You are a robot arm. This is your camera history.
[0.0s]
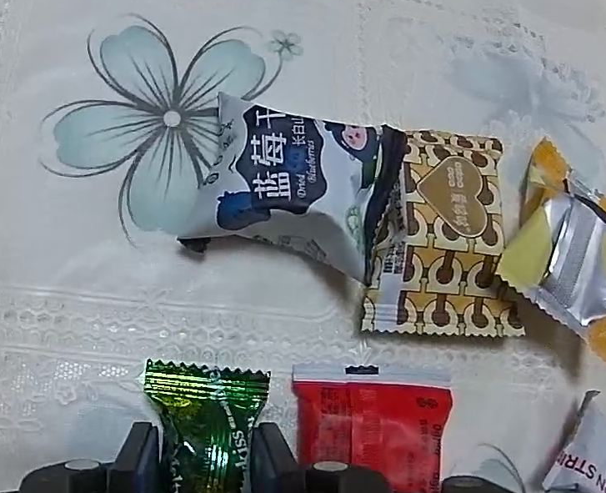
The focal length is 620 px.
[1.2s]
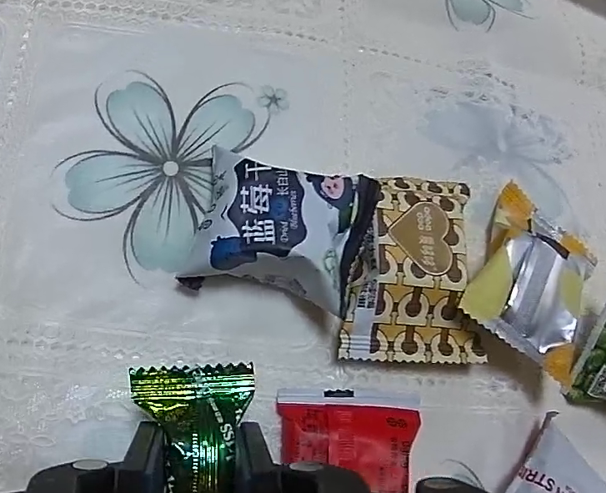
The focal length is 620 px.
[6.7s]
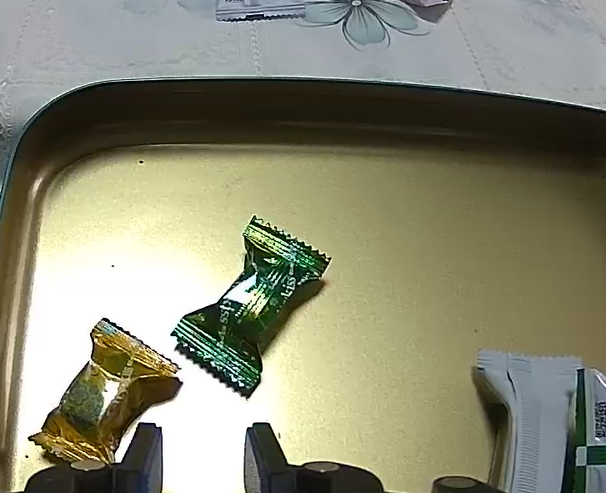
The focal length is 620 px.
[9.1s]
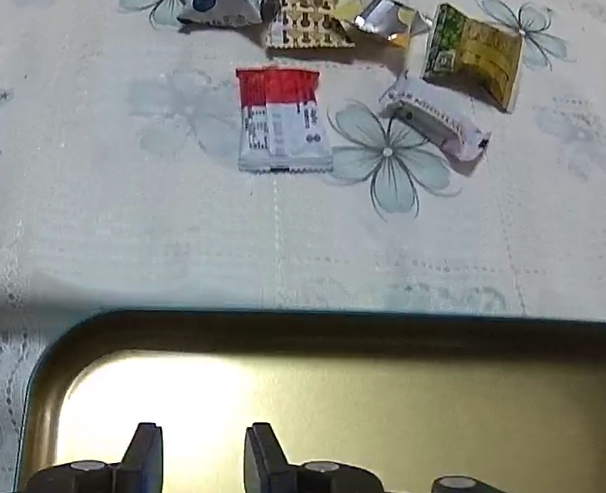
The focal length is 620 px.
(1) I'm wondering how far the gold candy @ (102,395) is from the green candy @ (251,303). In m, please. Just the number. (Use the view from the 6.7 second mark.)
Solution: 0.059
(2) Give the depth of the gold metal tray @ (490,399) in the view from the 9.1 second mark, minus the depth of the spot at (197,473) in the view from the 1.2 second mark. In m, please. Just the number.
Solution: 0.128
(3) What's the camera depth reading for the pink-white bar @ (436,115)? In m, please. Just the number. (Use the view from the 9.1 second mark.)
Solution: 0.336
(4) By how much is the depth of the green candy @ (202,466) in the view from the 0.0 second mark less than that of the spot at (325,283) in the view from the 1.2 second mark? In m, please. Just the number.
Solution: 0.043
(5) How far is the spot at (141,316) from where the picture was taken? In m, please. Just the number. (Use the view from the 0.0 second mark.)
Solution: 0.168
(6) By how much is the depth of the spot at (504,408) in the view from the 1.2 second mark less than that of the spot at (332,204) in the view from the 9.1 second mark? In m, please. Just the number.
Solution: 0.100
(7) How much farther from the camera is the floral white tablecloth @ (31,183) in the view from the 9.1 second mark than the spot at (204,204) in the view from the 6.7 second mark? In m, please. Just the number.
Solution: 0.049
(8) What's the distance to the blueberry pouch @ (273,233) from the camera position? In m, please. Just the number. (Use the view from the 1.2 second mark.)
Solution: 0.185
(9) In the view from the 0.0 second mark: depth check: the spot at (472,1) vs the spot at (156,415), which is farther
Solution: spot at (472,1)
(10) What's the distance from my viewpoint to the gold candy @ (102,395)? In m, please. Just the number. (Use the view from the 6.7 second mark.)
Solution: 0.183
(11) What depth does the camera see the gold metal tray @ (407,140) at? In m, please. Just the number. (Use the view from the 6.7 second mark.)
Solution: 0.275
